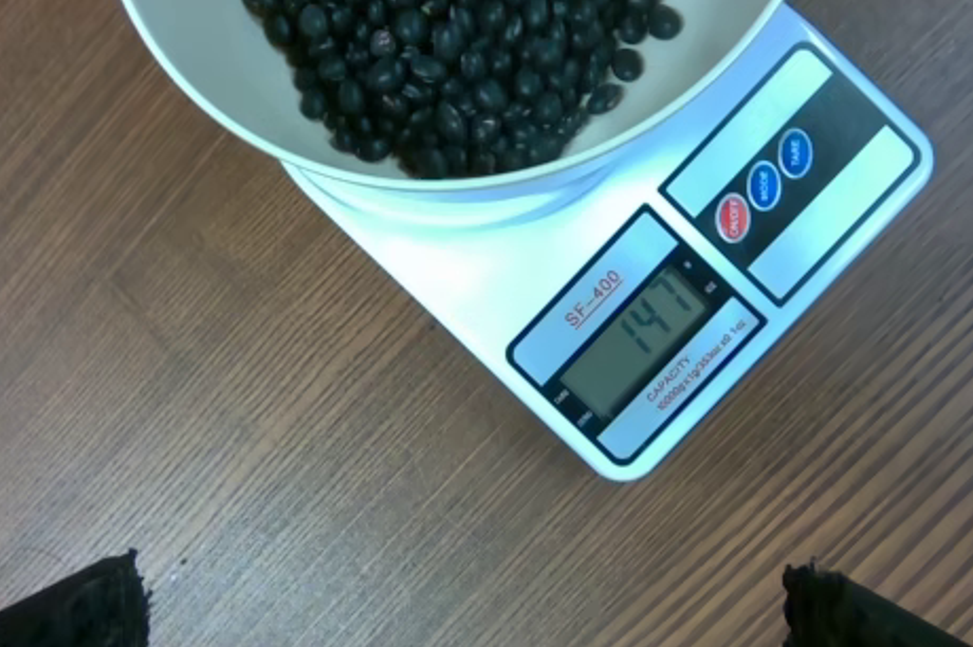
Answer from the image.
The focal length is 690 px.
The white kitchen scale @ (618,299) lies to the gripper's right.
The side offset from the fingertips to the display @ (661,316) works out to 5.8 centimeters to the right.
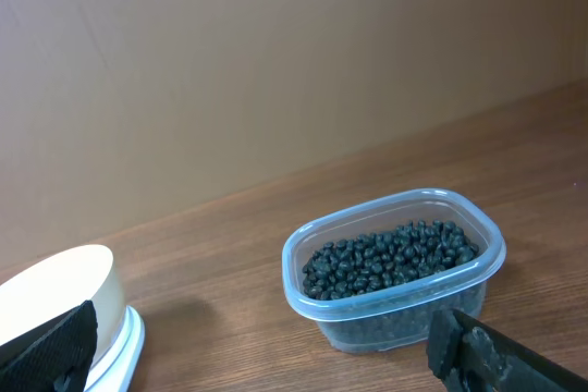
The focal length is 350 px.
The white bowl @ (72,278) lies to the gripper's left.
